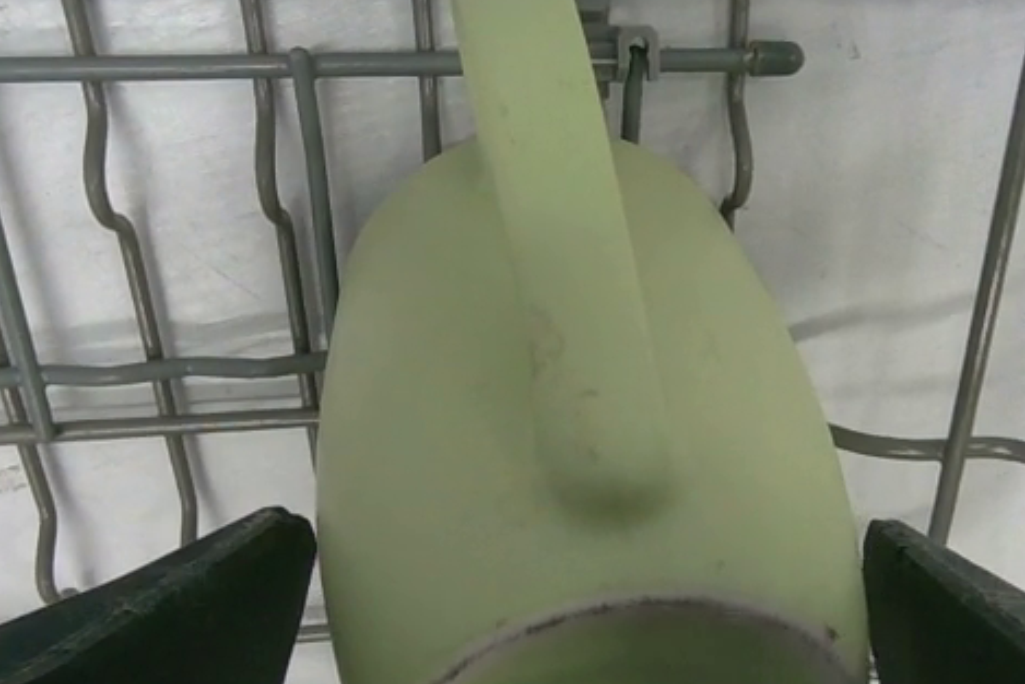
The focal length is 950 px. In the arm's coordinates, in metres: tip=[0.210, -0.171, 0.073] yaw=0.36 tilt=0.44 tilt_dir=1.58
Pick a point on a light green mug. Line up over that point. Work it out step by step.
Light green mug: pixel (595, 588)
Where the gripper would land: (581, 538)
Gap right in the image ≈ -0.003 m
Gap up in the image ≈ 0.026 m, after correcting for the viewing angle (in raw pixels, the point is below the landing spot)
Image right, in the arm's axes = (cos(yaw), sin(yaw)) = (cos(0.36), sin(0.36)) = (0.936, 0.352)
Image up, in the arm's axes = (-sin(yaw), cos(yaw)) = (-0.352, 0.936)
Move = gap right × image right + gap up × image up = -0.003 × (0.936, 0.352) + 0.026 × (-0.352, 0.936) = (-0.012, 0.023) m
New position = tip + move = (0.210, -0.171) + (-0.012, 0.023) = (0.198, -0.148) m
Distance to move = √((-0.012)² + 0.023²) = 0.026 m
Lined up to begin with (within 0.02 m)? 0.026 ≥ 0.02, so no
